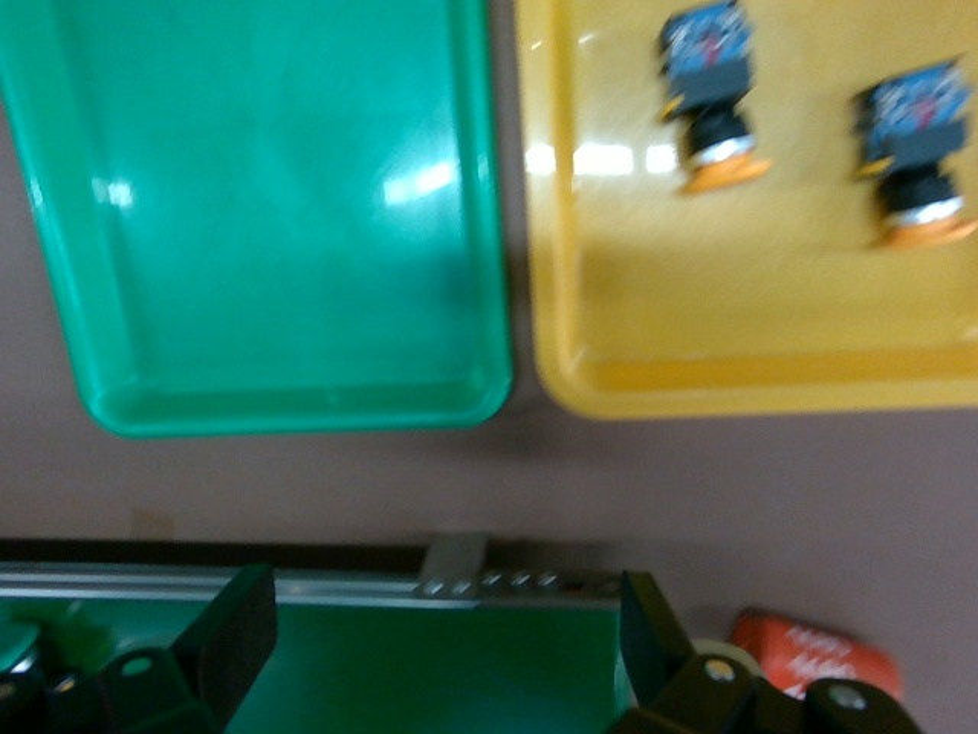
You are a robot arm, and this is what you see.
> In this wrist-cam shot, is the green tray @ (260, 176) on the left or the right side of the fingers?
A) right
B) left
B)
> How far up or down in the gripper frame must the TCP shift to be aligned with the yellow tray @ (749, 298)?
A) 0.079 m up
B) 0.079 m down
A)
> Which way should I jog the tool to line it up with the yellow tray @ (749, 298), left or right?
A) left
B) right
B)
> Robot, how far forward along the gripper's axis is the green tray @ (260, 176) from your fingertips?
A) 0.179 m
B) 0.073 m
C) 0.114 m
A)
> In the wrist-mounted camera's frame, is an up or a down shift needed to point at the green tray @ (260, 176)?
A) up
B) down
A)
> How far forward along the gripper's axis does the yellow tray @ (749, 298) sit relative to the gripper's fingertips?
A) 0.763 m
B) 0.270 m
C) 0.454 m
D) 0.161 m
D)
